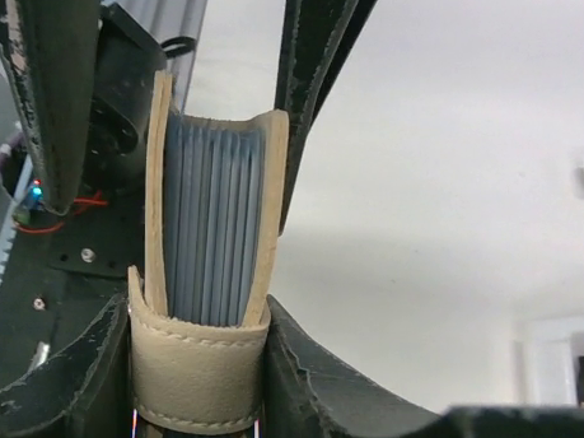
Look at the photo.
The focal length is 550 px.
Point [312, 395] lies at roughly 81mm from the camera.
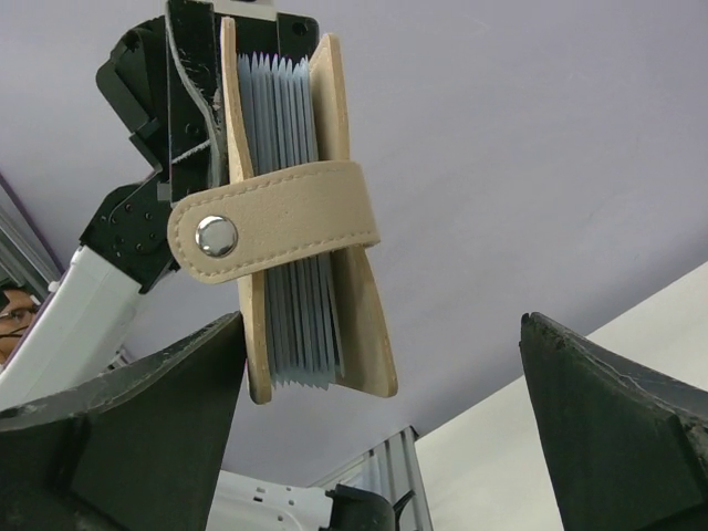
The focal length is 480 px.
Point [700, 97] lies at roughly 635mm from the camera.
